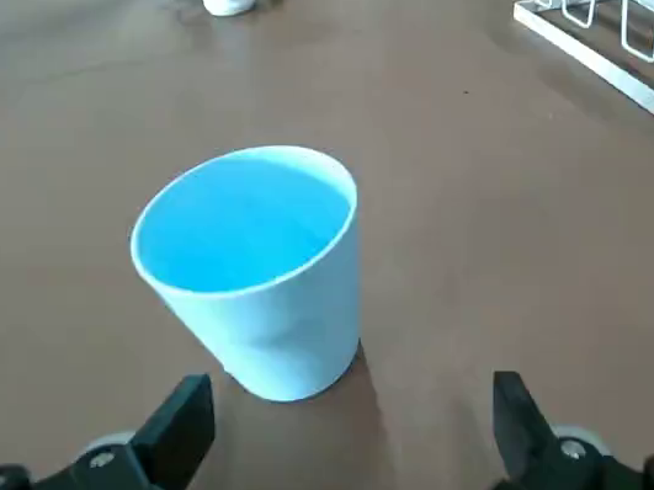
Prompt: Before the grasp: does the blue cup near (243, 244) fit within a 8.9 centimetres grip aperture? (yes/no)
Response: Yes.

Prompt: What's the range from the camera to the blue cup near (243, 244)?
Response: 20.3 centimetres.

